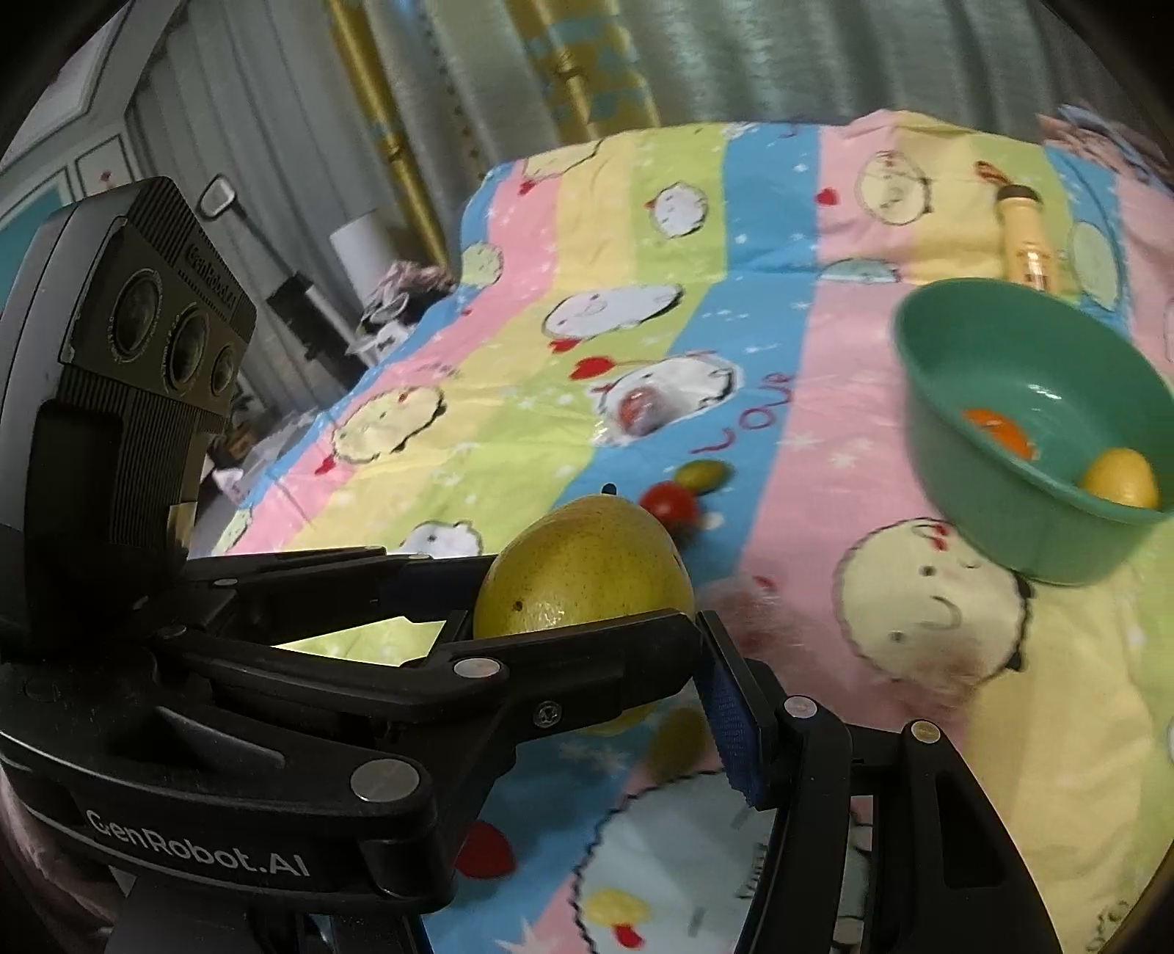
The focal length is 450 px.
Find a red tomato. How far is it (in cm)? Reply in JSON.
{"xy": [666, 498], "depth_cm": 22.3}
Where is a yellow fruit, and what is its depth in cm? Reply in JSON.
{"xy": [596, 558], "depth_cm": 9.6}
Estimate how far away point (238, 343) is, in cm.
10.0
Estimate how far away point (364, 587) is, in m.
0.117
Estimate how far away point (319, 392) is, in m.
1.754
